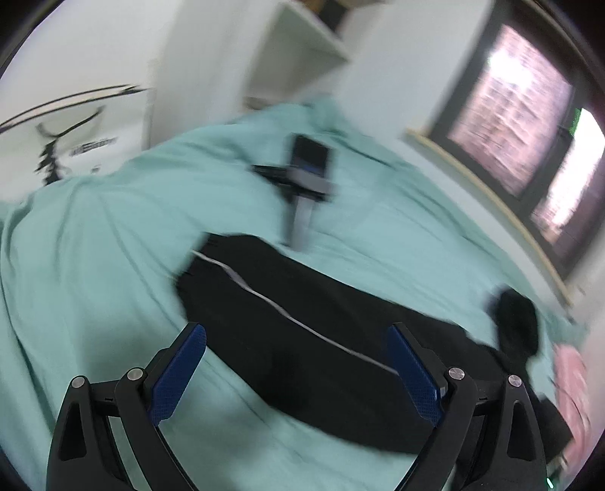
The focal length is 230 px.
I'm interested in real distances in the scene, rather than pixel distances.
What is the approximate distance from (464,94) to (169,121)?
3.490 ft

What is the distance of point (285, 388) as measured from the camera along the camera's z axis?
7.44 inches

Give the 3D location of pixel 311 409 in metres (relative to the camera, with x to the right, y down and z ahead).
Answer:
(0.012, 0.137, 0.182)

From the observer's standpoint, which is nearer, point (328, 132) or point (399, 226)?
point (399, 226)

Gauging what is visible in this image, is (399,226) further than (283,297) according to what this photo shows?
Yes

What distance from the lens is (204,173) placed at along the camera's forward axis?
0.351 m

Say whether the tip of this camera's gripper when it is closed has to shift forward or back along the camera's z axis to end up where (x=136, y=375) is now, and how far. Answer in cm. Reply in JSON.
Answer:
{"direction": "back", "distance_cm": 6.8}

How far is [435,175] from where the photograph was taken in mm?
757

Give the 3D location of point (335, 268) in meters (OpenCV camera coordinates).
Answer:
(0.059, 0.016, 0.369)

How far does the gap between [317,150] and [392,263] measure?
0.865 feet

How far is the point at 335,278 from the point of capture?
0.354m

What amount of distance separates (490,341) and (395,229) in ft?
1.284

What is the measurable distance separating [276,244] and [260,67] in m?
0.659

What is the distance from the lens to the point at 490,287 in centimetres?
61.2

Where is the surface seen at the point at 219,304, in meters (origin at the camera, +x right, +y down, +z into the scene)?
(-0.076, 0.045, 0.217)

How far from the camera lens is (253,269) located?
265 mm

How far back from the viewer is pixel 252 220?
340mm

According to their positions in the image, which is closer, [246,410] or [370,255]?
[246,410]

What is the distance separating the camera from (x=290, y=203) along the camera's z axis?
386 millimetres

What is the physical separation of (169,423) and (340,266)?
1.059ft

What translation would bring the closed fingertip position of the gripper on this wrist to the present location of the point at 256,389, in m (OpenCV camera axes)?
(-0.036, 0.079, 0.049)

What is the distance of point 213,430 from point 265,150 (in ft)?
1.673

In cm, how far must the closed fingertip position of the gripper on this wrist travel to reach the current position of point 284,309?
11.4

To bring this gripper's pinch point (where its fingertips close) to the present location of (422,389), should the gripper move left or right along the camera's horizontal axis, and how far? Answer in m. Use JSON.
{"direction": "right", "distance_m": 0.046}

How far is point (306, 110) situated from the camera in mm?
718

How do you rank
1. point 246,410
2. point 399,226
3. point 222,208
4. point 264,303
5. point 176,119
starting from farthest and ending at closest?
point 399,226
point 176,119
point 222,208
point 264,303
point 246,410

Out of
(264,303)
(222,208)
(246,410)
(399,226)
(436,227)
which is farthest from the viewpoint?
(436,227)
